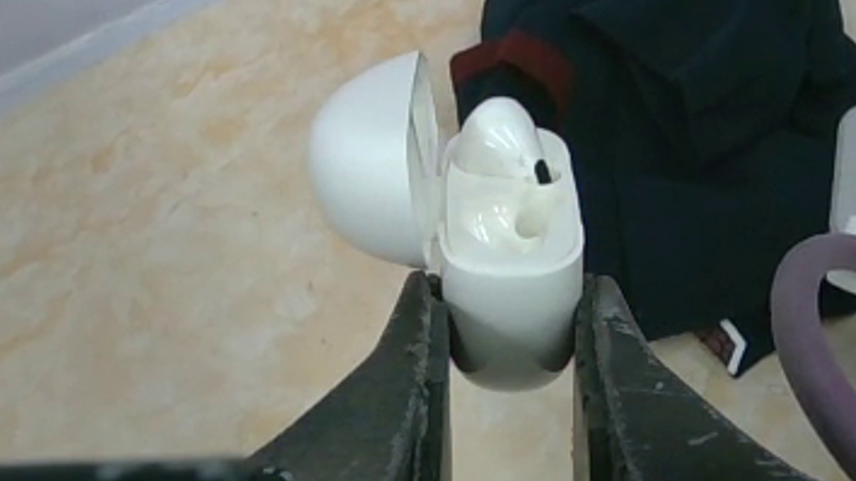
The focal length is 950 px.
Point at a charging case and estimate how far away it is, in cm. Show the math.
Location: (395, 194)
Edges: (354, 79), (571, 322)
Span in pixels = sqrt((571 - 354)^2 + (322 - 79)^2) = 326 px
True span ≈ 4.6 cm
Depth = focal length * true span / span in pixels = 950 * 4.6 / 326 = 13.4 cm
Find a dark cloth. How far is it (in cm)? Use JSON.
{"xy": [685, 54], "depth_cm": 38.4}
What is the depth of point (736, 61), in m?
0.37
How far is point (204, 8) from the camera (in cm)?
60.3
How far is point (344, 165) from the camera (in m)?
0.13
